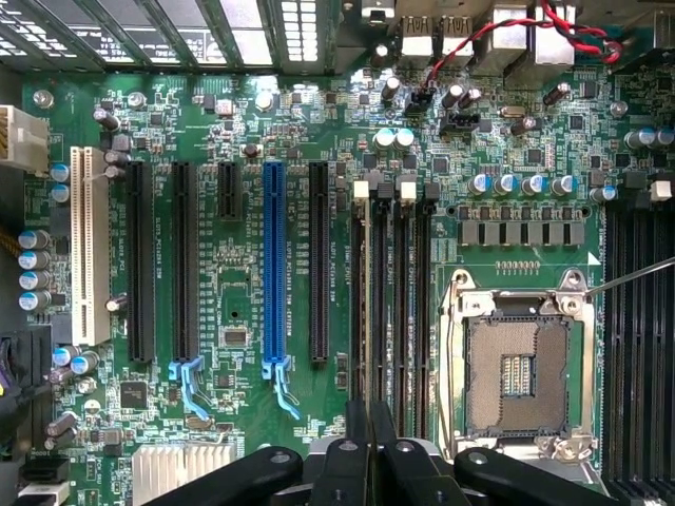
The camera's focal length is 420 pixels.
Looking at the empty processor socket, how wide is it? Approx. 4.9 centimetres
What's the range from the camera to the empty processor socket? Approx. 20.1 centimetres
